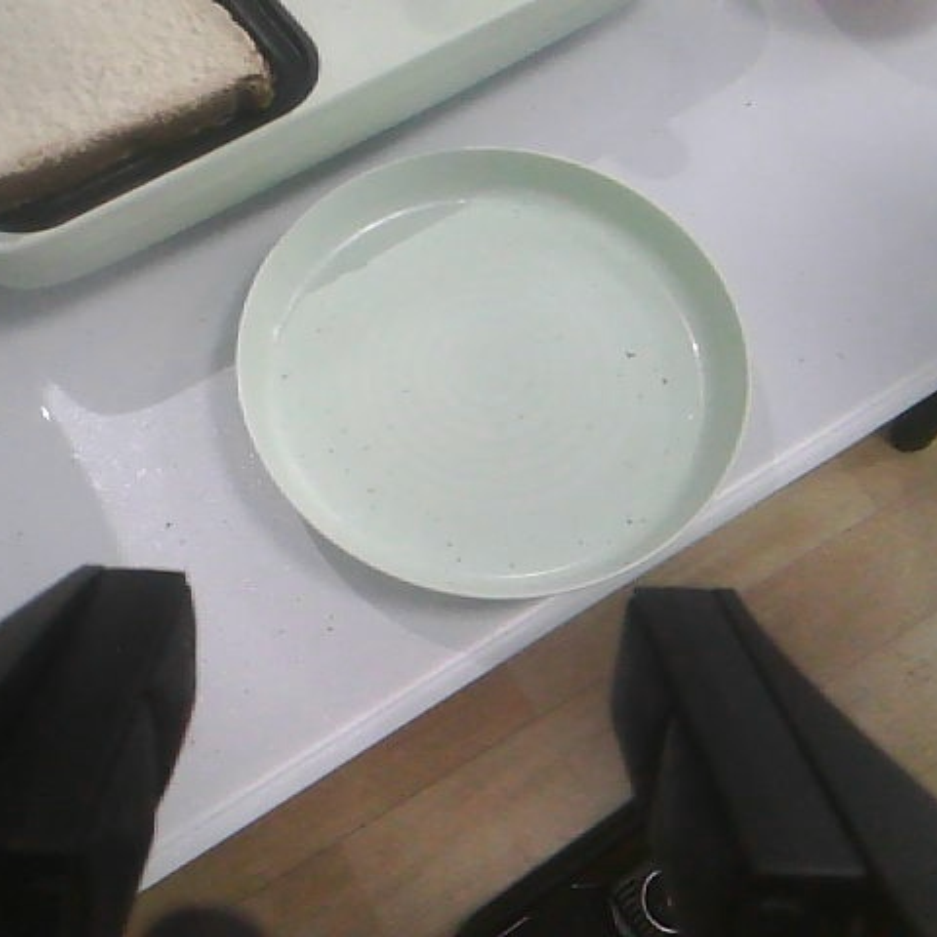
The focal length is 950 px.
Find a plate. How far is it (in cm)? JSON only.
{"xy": [494, 360], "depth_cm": 36.2}
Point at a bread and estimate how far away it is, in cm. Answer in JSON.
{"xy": [47, 88], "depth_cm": 32.7}
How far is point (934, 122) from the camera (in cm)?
42.1
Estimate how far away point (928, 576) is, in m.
1.18
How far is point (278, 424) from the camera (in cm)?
34.6
